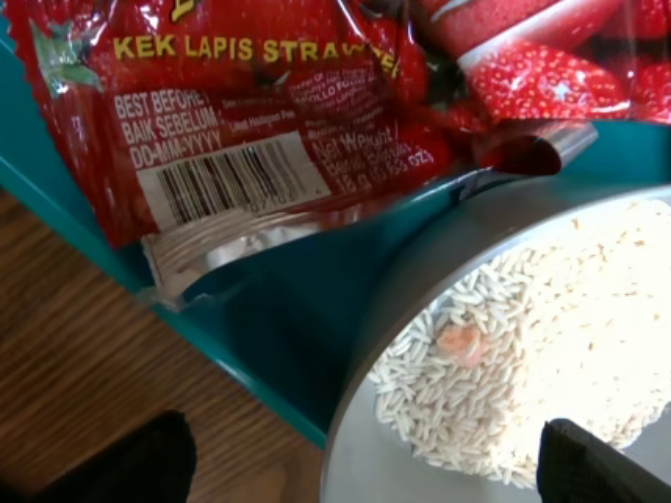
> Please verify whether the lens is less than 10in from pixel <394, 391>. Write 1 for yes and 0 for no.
1
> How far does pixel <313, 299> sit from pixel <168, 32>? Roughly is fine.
Looks like 3in.
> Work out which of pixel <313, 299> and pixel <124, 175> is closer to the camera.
It looks like pixel <124, 175> is nearer.
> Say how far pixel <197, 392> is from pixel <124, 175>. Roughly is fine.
I get 3in.
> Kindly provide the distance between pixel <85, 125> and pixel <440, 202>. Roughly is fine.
They're about 3in apart.
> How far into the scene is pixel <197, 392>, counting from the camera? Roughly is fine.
I'd estimate 6in.
